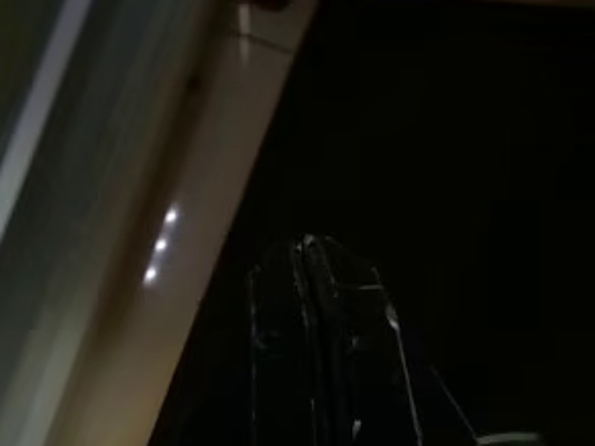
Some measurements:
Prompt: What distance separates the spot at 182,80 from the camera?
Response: 73.5 centimeters

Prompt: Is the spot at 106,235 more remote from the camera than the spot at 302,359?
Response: yes

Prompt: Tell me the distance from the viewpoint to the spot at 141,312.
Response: 77.6 centimeters

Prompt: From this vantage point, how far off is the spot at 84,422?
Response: 77.2 centimeters

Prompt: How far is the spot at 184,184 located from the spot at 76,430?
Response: 24.9 centimeters

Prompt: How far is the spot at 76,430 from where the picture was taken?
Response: 76.9 centimeters

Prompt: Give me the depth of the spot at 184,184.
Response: 77.8 centimeters

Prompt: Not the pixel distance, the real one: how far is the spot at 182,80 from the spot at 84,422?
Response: 32.8 centimeters

